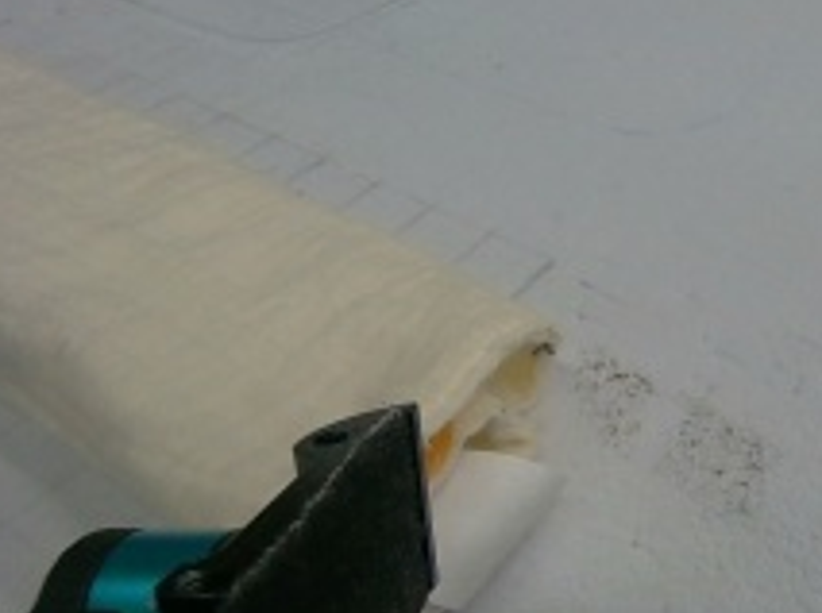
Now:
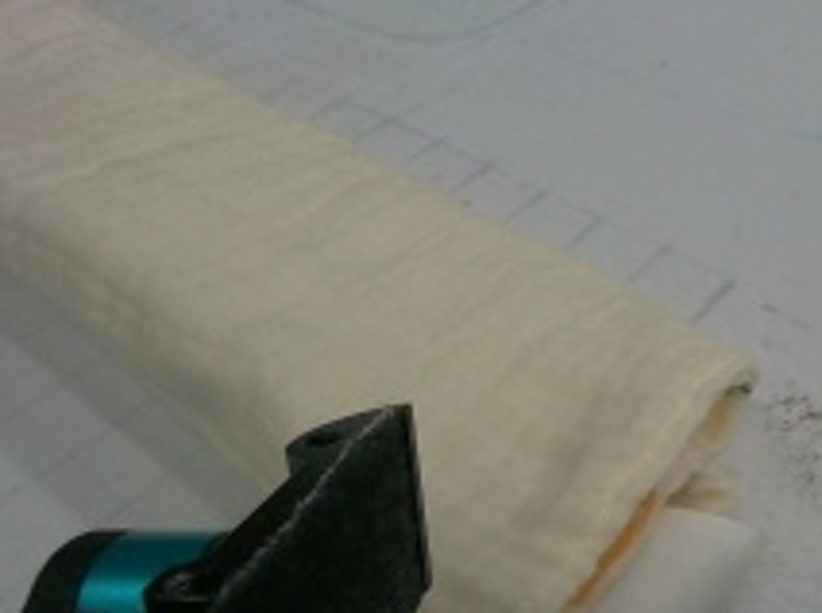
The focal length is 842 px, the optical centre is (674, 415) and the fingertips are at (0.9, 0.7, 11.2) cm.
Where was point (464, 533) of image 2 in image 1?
[265, 472]
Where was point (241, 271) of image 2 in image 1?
[51, 246]
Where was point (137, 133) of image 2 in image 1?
out of view
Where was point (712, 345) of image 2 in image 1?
[511, 307]
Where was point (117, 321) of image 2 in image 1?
out of view
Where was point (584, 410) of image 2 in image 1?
[387, 364]
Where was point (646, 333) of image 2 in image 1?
[450, 298]
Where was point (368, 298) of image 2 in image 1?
[188, 274]
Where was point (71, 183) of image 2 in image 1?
out of view
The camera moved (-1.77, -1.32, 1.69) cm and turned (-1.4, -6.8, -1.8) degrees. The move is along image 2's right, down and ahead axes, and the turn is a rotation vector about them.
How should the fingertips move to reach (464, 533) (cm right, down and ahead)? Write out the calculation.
Same point in image 1: (265, 472)
Lens distortion: small
Corrected for the turn = (265, 472) rotated by (1.4, 6.8, 1.8) degrees = (382, 438)
Parallax in y = 438 - 533 = -95 px
Pixels from centre = 438 - 415 = 23 px
Depth = (focal length * move down - pixels from centre * move ahead) / parallax = (842 * (-1.32) - 23 * 1.69) / (-95) = (-1111.44 - 38.87) / (-95) = -1150.31 / (-95) = 12.1 cm
Right of the camera = (x - centre x) * depth / focal length = (464 - 674) * 12.1 / 842 = -3.0 cm
Down from the camera = (y - centre y) * depth / focal length = (533 - 415) * 12.1 / 842 = 1.7 cm
From the fingertips = (right, down, depth) - fingertips = (-3.0, 1.7, 12.1) - (0.9, 0.7, 11.2) = (-3.9, 1.0, 0.9) cm
Between the fingers? maybe
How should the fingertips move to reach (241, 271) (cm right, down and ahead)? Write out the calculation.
Same point in image 1: (51, 246)
Lens distortion: small
Corrected for the turn = (51, 246) rotated by (1.4, 6.8, 1.8) degrees = (196, 221)
Parallax in y = 221 - 271 = -50 px
Pixels from centre = 221 - 415 = -194 px
Depth = (focal length * move down - pixels from centre * move ahead) / parallax = (842 * (-1.32) - (-194) * 1.69) / (-50) = (-1111.44 - (-327.86)) / (-50) = -783.58 / (-50) = 15.7 cm
Right of the camera = (x - centre x) * depth / focal length = (241 - 674) * 15.7 / 842 = -8.1 cm
Down from the camera = (y - centre y) * depth / focal length = (271 - 415) * 15.7 / 842 = -2.7 cm
From the fingertips = (right, down, depth) - fingertips = (-8.1, -2.7, 15.7) - (0.9, 0.7, 11.2) = (-9.0, -3.4, 4.5) cm
Between the fingers? no
